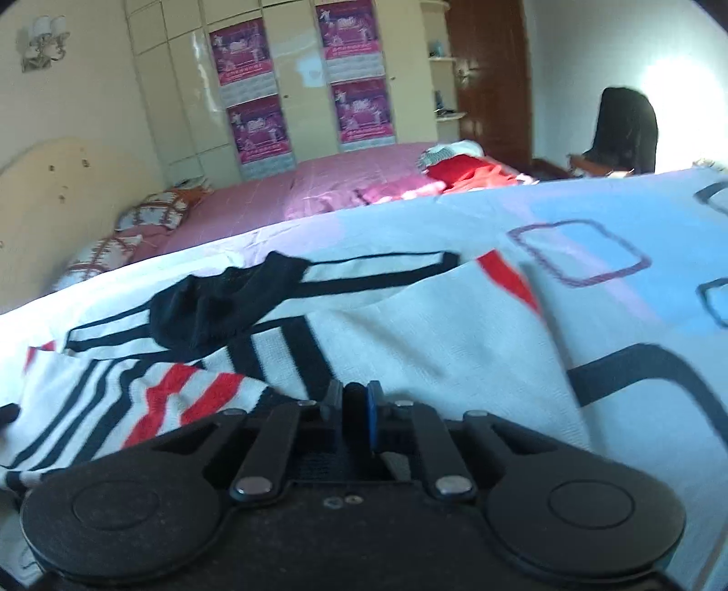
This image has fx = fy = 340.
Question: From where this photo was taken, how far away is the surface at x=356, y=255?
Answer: 302 mm.

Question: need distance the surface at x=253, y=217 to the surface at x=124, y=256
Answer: 549 mm.

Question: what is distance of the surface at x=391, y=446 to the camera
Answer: 92 mm.

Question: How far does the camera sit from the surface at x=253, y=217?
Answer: 1312 mm.

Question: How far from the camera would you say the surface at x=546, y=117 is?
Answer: 2528 mm.

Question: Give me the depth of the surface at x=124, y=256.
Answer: 1064 mm.

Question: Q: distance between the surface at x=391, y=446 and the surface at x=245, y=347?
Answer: 146 mm.

